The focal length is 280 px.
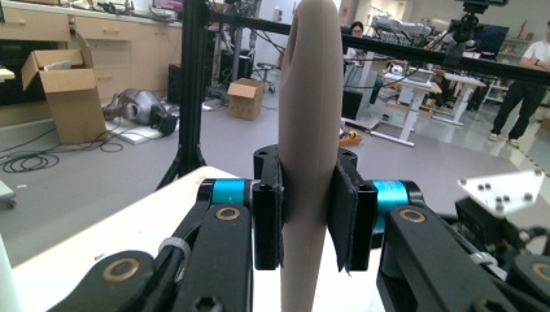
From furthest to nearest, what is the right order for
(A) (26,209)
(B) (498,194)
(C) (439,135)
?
(C) (439,135) > (A) (26,209) > (B) (498,194)

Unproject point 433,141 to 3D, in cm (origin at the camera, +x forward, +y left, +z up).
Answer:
(351.7, -199.2, 18.8)

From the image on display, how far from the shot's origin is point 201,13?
119.1cm

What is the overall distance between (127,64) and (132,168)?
4.434 ft

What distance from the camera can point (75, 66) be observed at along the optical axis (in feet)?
6.690

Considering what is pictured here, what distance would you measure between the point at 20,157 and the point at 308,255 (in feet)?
7.341

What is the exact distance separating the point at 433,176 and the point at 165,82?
9.461ft

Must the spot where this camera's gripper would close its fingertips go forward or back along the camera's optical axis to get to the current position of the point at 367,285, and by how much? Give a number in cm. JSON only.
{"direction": "forward", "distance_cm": 34.6}

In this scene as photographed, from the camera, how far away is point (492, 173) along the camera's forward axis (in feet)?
9.269

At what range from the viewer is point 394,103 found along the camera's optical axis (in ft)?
16.295

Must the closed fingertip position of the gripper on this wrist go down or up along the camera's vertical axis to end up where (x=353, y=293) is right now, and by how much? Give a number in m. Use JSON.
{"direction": "down", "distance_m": 0.207}

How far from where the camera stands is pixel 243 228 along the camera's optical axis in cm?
6.5

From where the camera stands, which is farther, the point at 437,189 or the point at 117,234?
the point at 437,189

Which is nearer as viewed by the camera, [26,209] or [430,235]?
[430,235]

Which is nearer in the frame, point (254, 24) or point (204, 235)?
point (204, 235)

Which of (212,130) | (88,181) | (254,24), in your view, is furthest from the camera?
(212,130)

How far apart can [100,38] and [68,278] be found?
256.8 cm

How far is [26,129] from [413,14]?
539.8cm

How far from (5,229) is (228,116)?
210.6 centimetres

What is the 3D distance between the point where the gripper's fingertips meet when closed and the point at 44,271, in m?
0.454

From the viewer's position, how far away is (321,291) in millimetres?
431

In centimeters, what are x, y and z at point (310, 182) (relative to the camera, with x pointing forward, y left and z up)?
(9.0, -1.1, -0.8)

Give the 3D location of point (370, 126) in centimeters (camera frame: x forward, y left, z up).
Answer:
(341.8, -115.5, 35.5)

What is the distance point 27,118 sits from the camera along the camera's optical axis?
2.119m

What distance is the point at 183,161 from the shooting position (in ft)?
4.756

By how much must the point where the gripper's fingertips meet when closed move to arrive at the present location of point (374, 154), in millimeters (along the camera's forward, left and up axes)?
(2651, -963, 27)

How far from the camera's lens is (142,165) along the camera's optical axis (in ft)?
6.075
